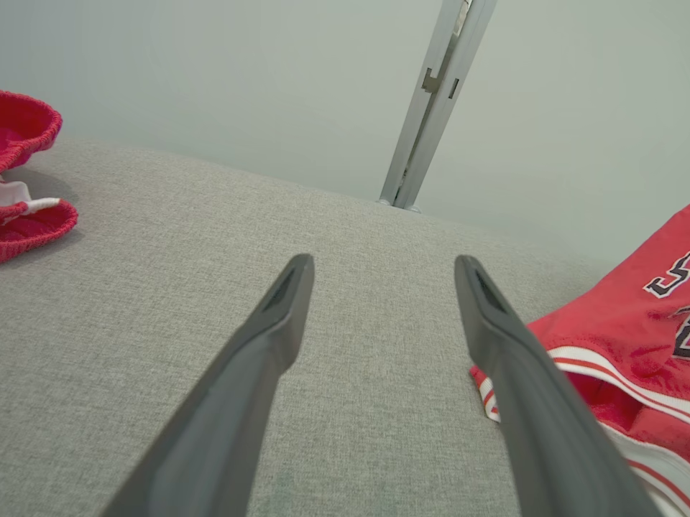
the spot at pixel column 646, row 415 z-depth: 18.1 cm
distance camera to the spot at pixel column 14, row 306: 20.2 cm
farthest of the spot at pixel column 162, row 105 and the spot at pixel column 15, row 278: the spot at pixel column 162, row 105
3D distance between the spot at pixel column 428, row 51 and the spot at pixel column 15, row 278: 60.8 cm
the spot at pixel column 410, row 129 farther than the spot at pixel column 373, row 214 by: 25.4 cm
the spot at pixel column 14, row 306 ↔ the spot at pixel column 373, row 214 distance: 30.0 cm
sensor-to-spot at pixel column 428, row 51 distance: 56.9 cm
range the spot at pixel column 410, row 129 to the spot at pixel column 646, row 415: 57.7 cm
